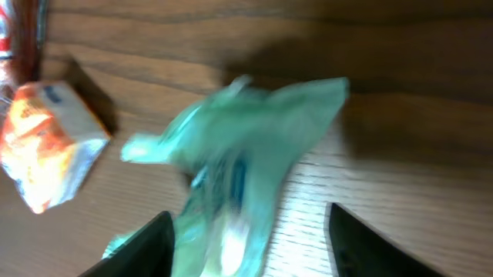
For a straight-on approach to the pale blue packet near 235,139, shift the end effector 0.004 meters left and 0.020 meters up.
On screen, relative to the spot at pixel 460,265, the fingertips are higher.
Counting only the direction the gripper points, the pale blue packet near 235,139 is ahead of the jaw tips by 0.037 meters.
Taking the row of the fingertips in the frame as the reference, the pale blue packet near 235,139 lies above it.
